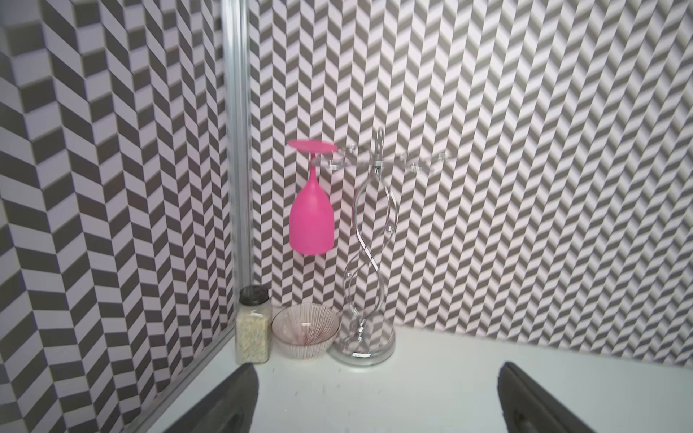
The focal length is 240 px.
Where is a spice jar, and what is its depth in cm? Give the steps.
Pixel: (253, 316)
Opposite edges: (236, 324), (270, 325)
Size in the image = √((270 − 236)² + (325 − 324)²) = 34 px
True size ≈ 5.2 cm
Distance = focal length × true size ÷ size in the image = 240 × 5.2 ÷ 34 = 36.7 cm
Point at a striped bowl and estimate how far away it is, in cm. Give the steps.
Pixel: (306, 323)
Opposite edges: (301, 304), (311, 357)
Size in the image = √((311 − 301)² + (357 − 304)²) = 54 px
True size ≈ 10.5 cm
Distance = focal length × true size ÷ size in the image = 240 × 10.5 ÷ 54 = 46.7 cm
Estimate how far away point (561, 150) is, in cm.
44.3
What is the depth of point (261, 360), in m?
0.41
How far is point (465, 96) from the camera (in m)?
0.42
